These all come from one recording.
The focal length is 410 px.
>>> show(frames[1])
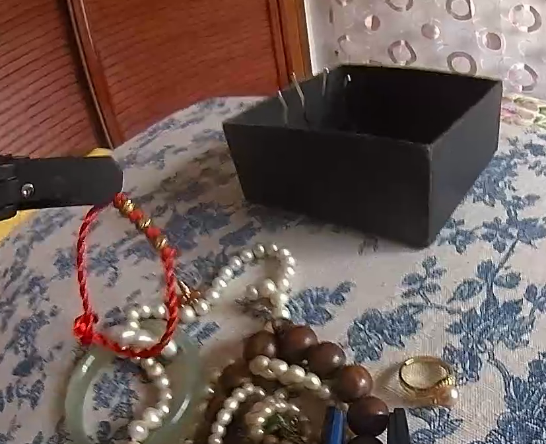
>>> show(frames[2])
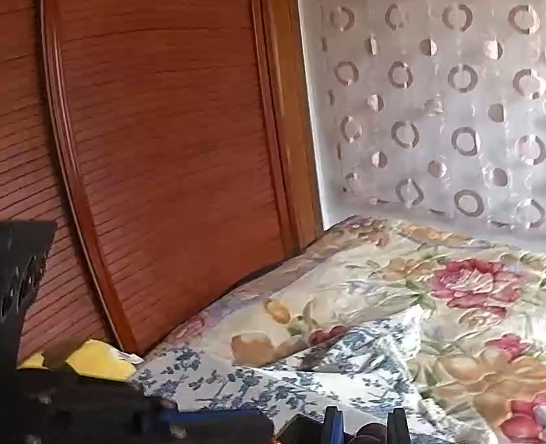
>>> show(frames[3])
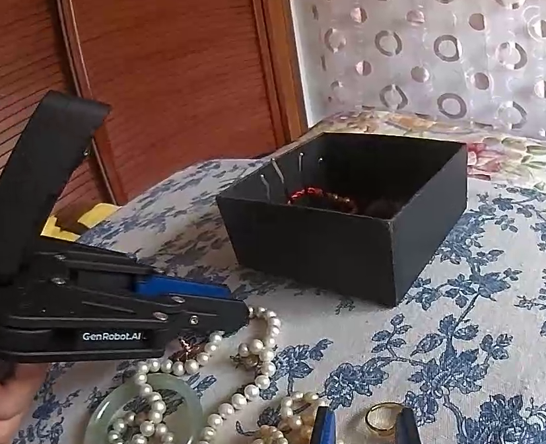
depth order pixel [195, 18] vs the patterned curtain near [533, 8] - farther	the patterned curtain near [533, 8]
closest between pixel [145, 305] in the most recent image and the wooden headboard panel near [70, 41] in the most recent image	pixel [145, 305] in the most recent image
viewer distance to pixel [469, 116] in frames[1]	18.6 centimeters
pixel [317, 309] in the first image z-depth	17.5 centimeters
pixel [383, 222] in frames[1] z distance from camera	19.8 centimeters
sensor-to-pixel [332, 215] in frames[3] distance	21.1 centimeters
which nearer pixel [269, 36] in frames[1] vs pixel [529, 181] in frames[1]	pixel [529, 181] in frames[1]
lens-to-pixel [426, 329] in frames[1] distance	15.0 centimeters
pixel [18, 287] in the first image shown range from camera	27.2 centimeters
